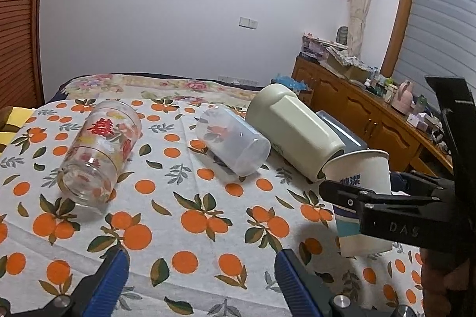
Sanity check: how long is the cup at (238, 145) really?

Roughly 9.3 cm at its longest.

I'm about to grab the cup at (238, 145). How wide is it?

Around 5.1 cm across.

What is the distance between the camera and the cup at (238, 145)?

Around 25.8 cm.

